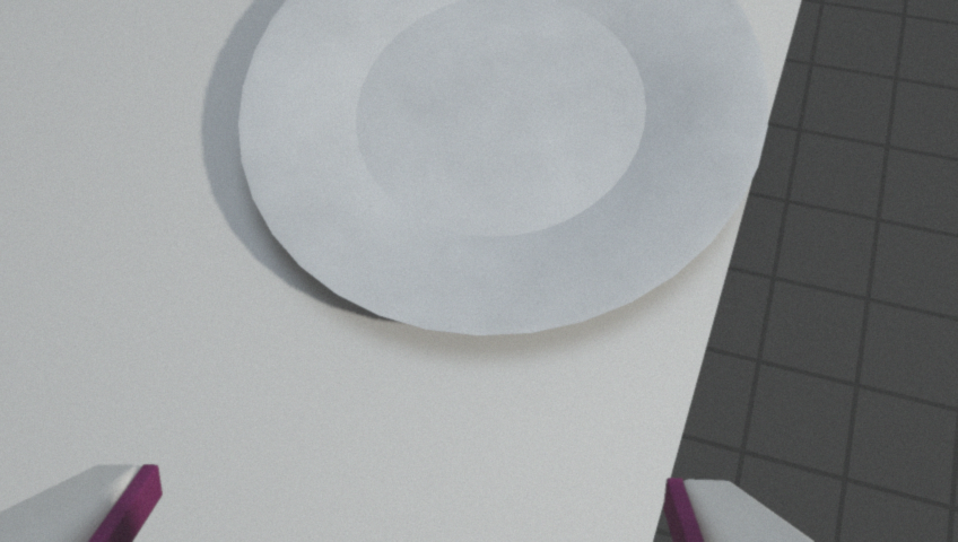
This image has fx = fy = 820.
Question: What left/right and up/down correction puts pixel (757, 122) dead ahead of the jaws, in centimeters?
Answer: Move 10.8 cm right and 0.6 cm up.

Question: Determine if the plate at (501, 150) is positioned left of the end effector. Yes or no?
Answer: No.

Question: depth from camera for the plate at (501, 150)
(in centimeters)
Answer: That's 33.1 cm.

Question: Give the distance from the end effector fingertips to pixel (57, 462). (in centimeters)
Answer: 24.7 cm away.

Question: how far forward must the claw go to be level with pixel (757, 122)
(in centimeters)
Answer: Approx. 22.5 cm.

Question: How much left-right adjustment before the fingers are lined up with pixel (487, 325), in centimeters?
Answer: 0.7 cm right, roughly.

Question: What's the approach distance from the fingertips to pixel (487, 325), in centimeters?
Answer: Looks like 17.4 cm.

